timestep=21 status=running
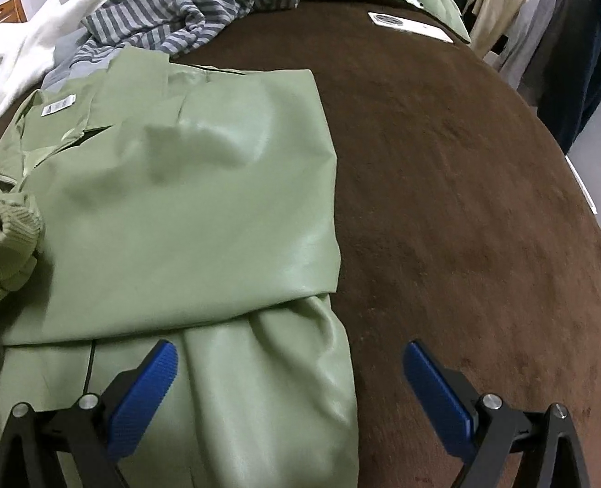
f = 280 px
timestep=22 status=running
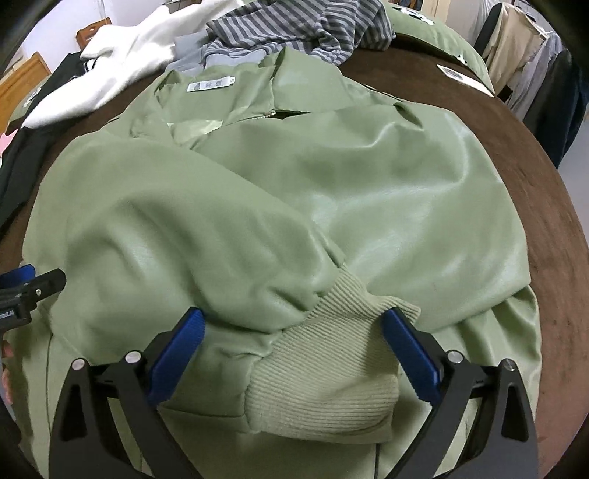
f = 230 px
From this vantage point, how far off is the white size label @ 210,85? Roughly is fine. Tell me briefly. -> Roughly 0.21m.
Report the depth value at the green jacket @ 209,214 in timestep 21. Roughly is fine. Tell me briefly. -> The depth is 0.17m.
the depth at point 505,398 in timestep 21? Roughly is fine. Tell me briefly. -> 0.12m, roughly.
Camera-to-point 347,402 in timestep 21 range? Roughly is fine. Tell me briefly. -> Depth: 0.11m.
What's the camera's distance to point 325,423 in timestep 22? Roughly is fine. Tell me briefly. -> It's roughly 0.08m from the lens.
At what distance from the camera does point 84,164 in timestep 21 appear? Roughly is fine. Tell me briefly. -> It's 0.16m away.
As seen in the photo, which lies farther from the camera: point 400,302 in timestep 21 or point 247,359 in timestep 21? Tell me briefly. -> Probably point 400,302 in timestep 21.
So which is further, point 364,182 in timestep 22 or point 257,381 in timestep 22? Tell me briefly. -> Point 364,182 in timestep 22, by depth.
